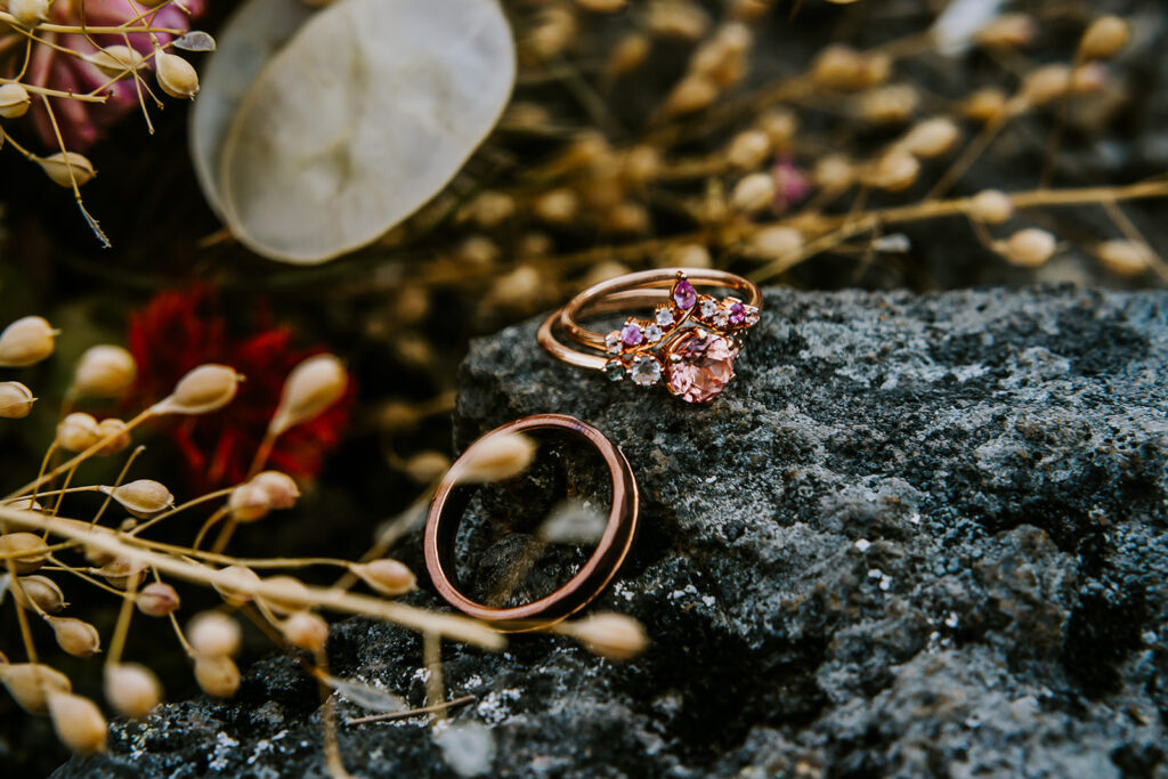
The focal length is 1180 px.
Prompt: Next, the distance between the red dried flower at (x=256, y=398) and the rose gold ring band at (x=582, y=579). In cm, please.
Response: 5.2

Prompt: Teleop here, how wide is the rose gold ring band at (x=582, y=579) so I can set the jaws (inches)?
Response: 0.9

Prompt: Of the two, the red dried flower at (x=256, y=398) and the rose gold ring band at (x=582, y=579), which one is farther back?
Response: red dried flower

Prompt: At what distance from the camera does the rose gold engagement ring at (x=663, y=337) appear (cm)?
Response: 12.4

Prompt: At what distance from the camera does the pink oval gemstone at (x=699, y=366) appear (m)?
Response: 0.121

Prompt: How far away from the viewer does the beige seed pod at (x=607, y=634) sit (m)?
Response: 0.093

